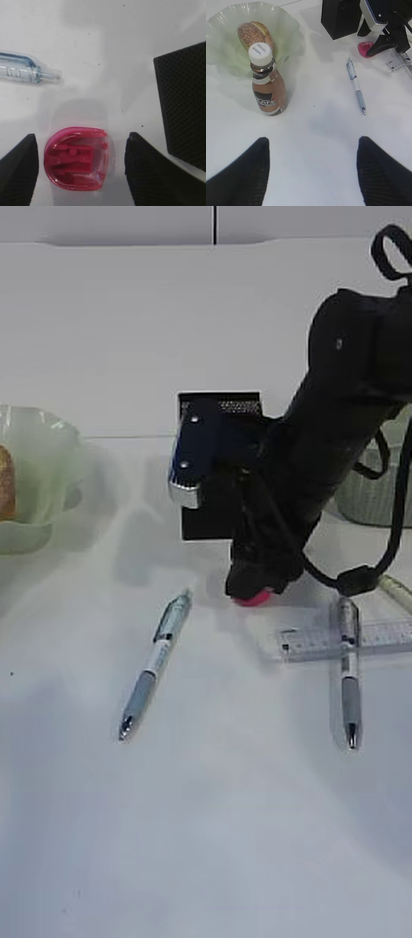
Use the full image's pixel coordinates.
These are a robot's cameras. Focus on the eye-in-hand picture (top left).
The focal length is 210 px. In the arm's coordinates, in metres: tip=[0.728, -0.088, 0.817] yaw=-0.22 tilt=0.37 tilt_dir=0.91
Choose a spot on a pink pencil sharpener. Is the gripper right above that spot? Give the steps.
Pink pencil sharpener: at (76, 158)
Going straight down, the gripper lands at: (78, 134)
Gap right in the image ≈ -0.002 m
Gap up in the image ≈ -0.015 m
Image right, in the arm's axes = (cos(yaw), sin(yaw)) = (cos(-0.22), sin(-0.22)) = (0.976, -0.218)
Image up, in the arm's axes = (-sin(yaw), cos(yaw)) = (0.218, 0.976)
Move = gap right · image right + gap up · image up = -0.002 · (0.976, -0.218) + (-0.015) · (0.218, 0.976) = (-0.005, -0.014) m
Target = tip + move = (0.728, -0.088) + (-0.005, -0.014) = (0.723, -0.102) m
Distance to move = √((-0.005)² + (-0.014)²) = 0.015 m
Lined up (within 0.02 m)? 0.015 < 0.02, so yes
